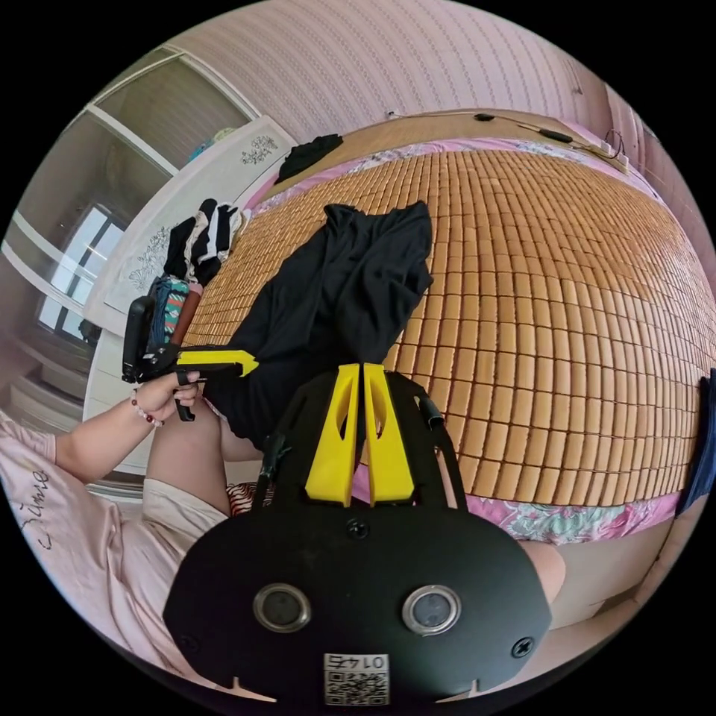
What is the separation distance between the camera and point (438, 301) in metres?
0.262

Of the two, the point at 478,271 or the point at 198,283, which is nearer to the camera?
the point at 478,271

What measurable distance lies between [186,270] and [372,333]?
38.35 inches

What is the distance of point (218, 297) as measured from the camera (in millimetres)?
612

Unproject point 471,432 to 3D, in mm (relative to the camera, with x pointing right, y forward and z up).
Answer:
(119, 196, -71)

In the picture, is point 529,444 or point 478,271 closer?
point 529,444

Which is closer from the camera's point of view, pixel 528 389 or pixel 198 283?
pixel 528 389

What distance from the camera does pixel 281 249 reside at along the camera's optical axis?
515mm

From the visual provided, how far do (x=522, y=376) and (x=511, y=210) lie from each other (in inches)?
12.20

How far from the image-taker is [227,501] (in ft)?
1.102

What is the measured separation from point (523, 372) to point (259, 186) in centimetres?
165.1

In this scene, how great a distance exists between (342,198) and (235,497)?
79.9cm

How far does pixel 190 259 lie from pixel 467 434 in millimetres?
1090

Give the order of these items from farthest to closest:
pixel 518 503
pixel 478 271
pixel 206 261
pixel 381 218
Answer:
1. pixel 206 261
2. pixel 381 218
3. pixel 478 271
4. pixel 518 503

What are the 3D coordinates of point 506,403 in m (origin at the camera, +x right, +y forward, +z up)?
(0.156, 0.188, -0.041)

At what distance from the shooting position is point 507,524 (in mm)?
153

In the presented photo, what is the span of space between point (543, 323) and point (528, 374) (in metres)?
0.069

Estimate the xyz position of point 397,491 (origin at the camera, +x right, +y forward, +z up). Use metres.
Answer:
(0.012, 0.057, -0.039)

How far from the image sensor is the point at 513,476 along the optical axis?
16.1cm

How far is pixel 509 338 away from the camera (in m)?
0.205

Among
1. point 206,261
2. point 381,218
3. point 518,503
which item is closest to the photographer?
point 518,503

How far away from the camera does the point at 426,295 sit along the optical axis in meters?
0.275

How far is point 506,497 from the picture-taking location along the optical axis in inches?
6.17
